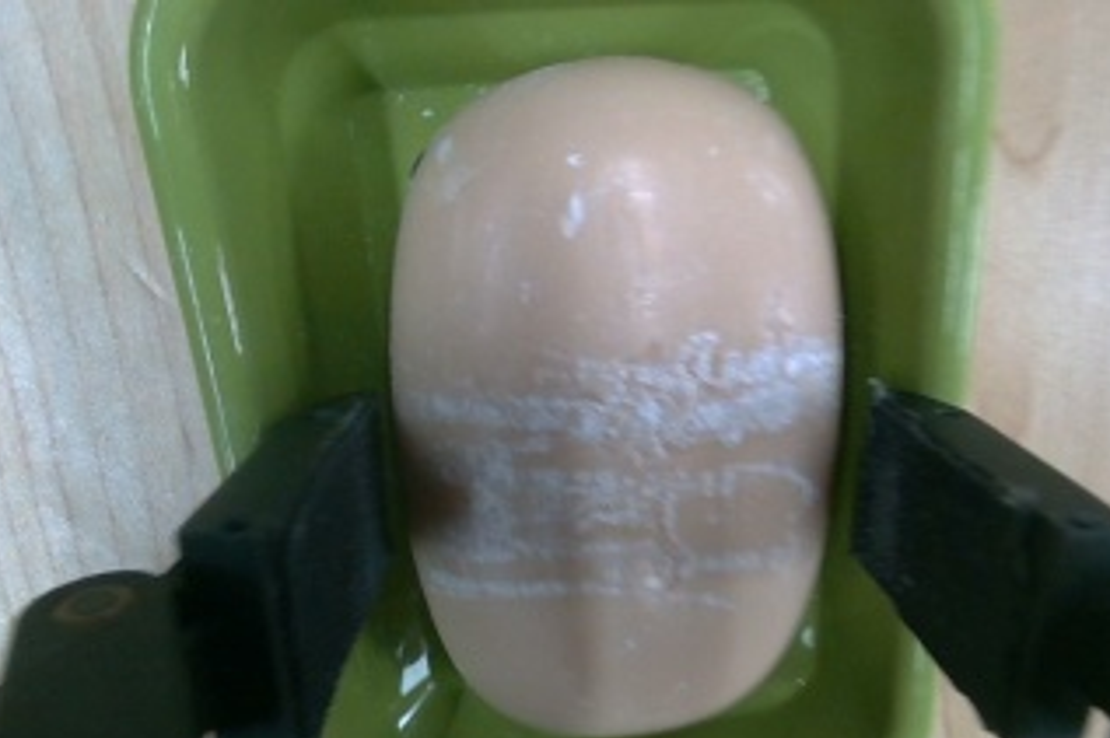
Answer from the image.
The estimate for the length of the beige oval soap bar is 7.4 cm.
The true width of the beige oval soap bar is 4.7 cm.
